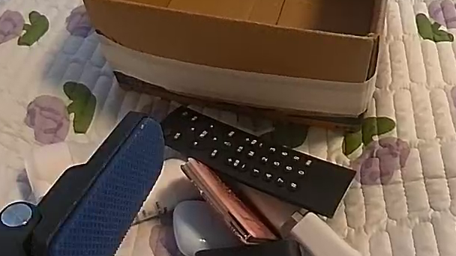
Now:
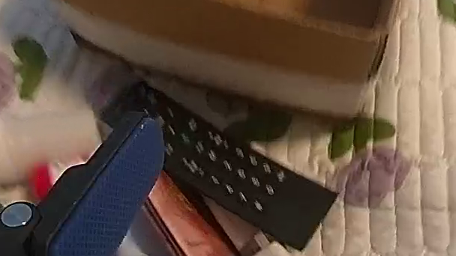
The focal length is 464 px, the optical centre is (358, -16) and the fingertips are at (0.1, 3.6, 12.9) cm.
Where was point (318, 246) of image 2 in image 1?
[344, 222]
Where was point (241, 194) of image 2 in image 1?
[278, 179]
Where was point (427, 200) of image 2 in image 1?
[428, 172]
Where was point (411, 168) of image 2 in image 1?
[411, 149]
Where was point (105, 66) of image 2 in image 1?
[148, 101]
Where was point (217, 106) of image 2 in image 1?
[247, 123]
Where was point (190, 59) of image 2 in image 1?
[220, 81]
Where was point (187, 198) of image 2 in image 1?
[232, 191]
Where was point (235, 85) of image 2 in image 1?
[259, 101]
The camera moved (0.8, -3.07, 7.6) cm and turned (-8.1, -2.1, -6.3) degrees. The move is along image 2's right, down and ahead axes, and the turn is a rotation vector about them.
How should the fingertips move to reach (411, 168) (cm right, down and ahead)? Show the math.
In image 1: (411, 149)
Lens distortion: noticeable, but triangulation still works here
Without the rotation = (411, 149) rotated by (8.1, 2.1, 6.3) degrees = (412, 84)
Disparity in y = 84 - 168 = -84 px
Pixels from centre = 84 - (-16) = 100 px
Depth = (focal length · move down - pixels from centre · move ahead) / disparity = (464 · (-3.07) - 100 · 7.6) / (-84) = (-1424.48 - 760) / (-84) = -2184.48 / (-84) = 26.0 cm
Right of the camera ≈ 3.1 cm
Down from the camera ≈ 11.0 cm
Offset = (right, down, depth) - fingertips = (3.1, 11.0, 26.0) - (0.1, 3.6, 12.9) = (3.0, 7.4, 13.1) cm
Between the fingers? no
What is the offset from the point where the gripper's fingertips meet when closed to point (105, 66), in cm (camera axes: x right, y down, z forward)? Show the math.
In image 1: (148, 101)
Lens distortion: too large to triangulate
Depth ≈ 29.5 cm
Right of the camera ≈ -18.3 cm
Down from the camera ≈ 5.9 cm
Offset = (right, down, depth) - fingertips = (-18.3, 5.9, 29.5) - (0.1, 3.6, 12.9) = (-18.4, 2.3, 16.6) cm
Between the fingers? no
